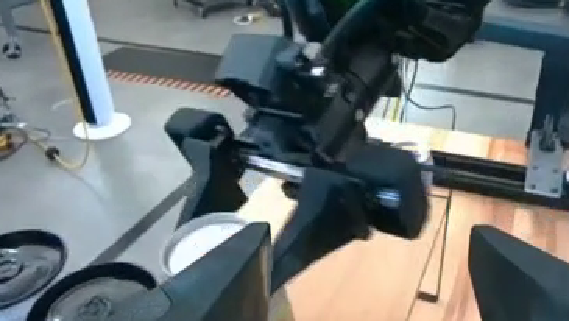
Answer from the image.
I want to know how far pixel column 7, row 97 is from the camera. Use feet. 10.9
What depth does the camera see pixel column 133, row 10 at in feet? 15.6
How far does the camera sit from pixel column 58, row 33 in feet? 8.4
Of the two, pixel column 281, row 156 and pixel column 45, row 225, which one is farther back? pixel column 45, row 225
